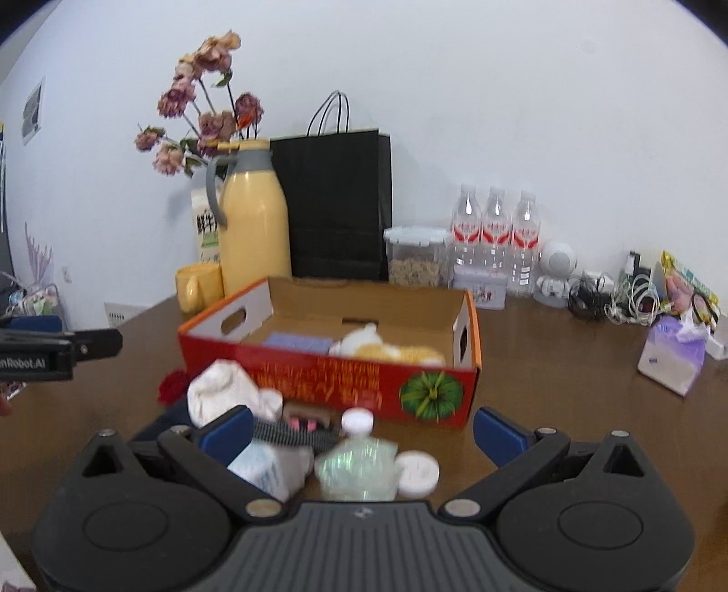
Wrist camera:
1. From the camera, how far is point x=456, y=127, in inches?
approximately 24.1 inches
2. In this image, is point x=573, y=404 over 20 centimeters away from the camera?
yes
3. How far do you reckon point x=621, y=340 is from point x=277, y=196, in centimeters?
approximately 68.5 centimeters
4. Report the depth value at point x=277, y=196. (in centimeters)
approximately 57.6 centimeters
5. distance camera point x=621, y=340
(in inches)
approximately 19.1 inches
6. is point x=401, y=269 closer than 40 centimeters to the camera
no
